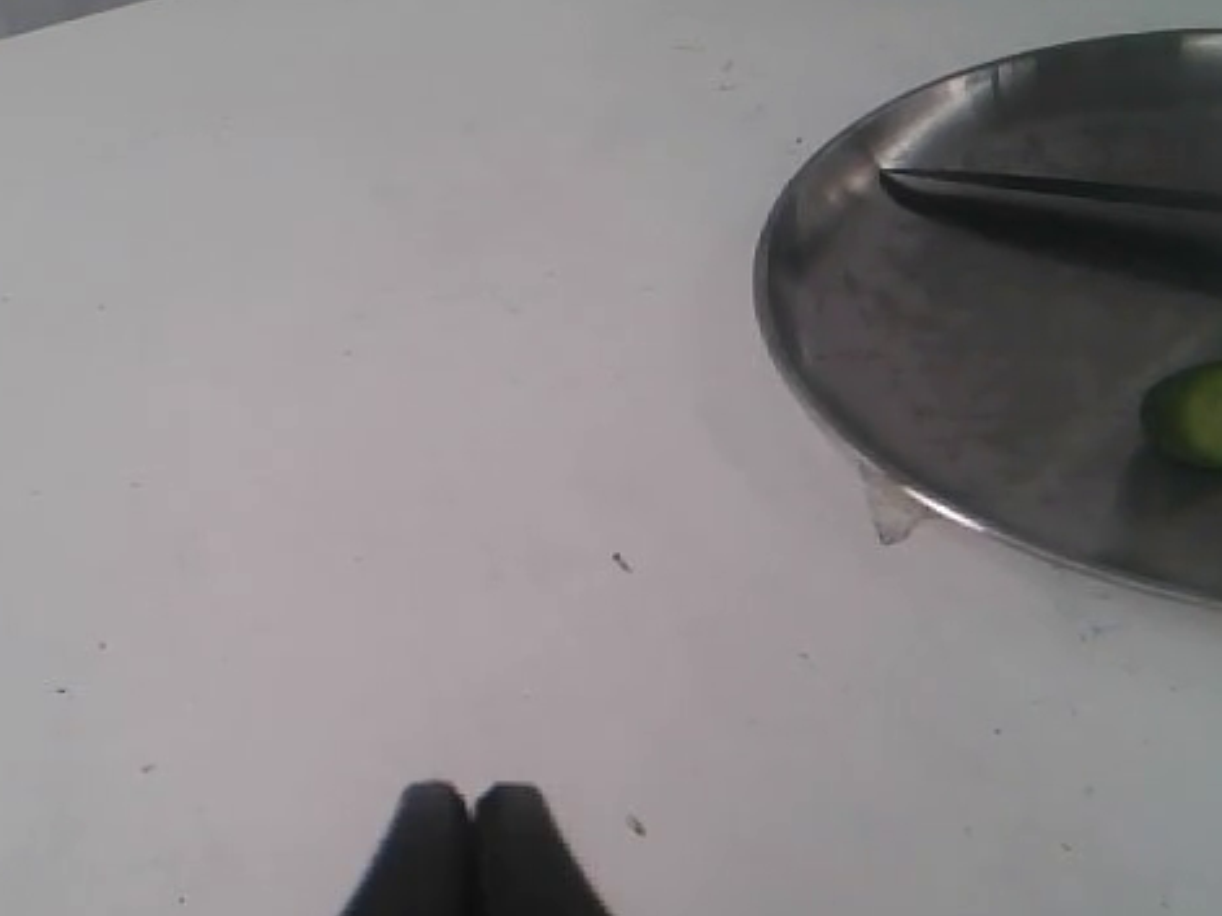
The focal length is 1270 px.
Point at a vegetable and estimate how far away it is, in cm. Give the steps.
Location: (1199, 413)
Opposite edges: (1203, 364), (1203, 468)
Apparent size = 468 - 364 = 104 px
Real size ~ 2.3 cm
Distance from the camera = focal length * real size / apparent size = 1270 * 2.3 / 104 = 28.1 cm
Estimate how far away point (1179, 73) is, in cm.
39.2
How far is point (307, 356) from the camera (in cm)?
38.2
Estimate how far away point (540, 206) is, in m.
0.420
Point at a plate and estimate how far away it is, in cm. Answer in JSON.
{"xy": [982, 361], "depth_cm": 32.5}
